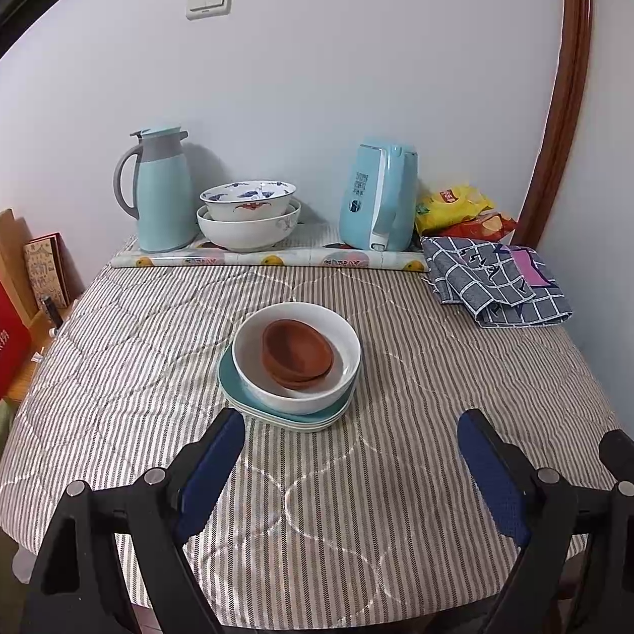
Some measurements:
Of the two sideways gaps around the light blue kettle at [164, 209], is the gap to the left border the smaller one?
Yes.
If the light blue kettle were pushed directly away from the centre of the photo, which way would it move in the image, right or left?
Left.
